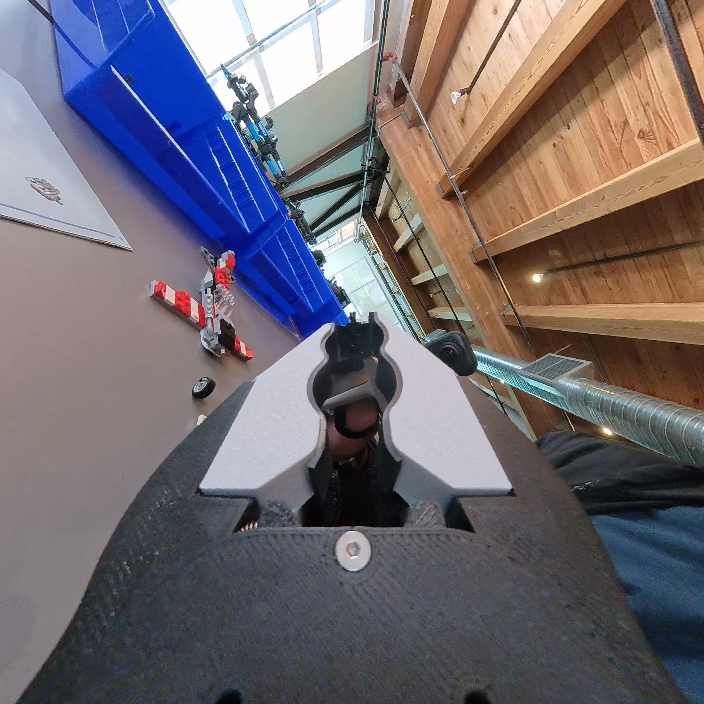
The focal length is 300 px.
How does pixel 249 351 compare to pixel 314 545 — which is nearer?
pixel 314 545

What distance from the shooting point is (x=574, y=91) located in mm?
2485

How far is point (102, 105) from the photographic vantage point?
0.254 meters

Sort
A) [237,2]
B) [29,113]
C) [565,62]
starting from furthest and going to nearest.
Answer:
[237,2], [565,62], [29,113]

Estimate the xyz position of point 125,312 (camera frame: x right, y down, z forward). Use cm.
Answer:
(-14.0, -2.4, 18.3)

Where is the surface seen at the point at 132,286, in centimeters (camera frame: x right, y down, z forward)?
(-15.0, -4.4, 20.2)

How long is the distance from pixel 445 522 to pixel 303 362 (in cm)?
6.3

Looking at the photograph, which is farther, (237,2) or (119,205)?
(237,2)

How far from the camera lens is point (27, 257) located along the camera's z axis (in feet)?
0.464

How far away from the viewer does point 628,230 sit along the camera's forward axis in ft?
8.822

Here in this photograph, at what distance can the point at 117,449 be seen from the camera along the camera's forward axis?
0.434ft

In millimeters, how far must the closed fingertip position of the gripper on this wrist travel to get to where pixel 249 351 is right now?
191

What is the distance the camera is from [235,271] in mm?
439

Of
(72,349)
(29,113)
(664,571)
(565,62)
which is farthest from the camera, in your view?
(565,62)

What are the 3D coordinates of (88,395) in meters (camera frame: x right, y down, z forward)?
(-0.119, 0.020, 0.133)

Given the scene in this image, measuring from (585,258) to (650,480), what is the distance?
3.990 metres

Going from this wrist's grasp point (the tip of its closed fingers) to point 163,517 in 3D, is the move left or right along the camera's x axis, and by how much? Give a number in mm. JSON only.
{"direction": "left", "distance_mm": 38}

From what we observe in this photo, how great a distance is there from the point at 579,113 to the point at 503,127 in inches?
27.95

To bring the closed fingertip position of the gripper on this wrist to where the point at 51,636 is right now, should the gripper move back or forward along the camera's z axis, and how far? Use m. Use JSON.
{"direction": "back", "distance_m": 0.067}

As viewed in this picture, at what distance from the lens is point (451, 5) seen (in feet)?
9.392

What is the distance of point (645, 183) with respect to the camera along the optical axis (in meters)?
2.086

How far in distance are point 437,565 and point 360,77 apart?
5.514 metres

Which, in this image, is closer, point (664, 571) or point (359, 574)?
point (359, 574)

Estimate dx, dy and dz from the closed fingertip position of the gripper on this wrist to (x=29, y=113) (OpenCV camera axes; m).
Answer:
(-0.215, -0.143, 0.044)

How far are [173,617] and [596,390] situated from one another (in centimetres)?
368.3

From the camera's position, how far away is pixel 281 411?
0.272ft

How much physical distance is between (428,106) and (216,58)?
3.026 metres
